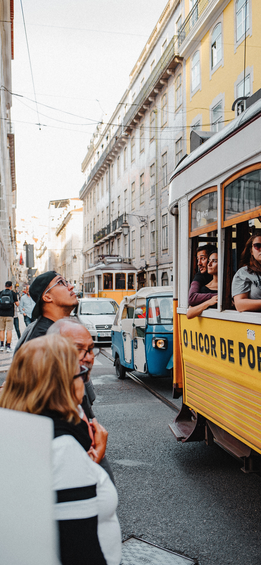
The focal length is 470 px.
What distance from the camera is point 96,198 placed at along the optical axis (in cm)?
5166

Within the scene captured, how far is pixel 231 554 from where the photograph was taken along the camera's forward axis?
2977 mm

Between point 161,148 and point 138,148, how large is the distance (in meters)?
6.06

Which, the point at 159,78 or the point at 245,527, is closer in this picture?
the point at 245,527

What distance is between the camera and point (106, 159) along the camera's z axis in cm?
4409

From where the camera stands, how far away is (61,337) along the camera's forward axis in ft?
5.21

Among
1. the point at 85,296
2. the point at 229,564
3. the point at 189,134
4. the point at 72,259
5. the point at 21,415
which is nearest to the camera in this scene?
the point at 21,415

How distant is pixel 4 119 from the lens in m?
24.1

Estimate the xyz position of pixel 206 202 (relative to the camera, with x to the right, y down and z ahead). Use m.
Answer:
(0.66, -0.70, 4.08)

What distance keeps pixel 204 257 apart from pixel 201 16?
21023mm

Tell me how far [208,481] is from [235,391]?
1.28 meters

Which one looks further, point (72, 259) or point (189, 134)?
point (72, 259)

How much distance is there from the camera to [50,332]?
6.32 ft

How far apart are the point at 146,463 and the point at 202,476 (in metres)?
0.64

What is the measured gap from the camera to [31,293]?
9.20 ft

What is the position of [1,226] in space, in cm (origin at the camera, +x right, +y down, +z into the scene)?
(-719, -311, 2612)

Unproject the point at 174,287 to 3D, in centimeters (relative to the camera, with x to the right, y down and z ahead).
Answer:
(49, 5, 514)

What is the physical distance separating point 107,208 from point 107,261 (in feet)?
67.8

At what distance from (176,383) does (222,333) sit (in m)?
1.66

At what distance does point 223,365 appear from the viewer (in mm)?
3639

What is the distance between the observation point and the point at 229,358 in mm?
3514

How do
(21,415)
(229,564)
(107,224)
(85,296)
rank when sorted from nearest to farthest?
1. (21,415)
2. (229,564)
3. (85,296)
4. (107,224)

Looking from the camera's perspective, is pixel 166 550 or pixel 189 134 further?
pixel 189 134
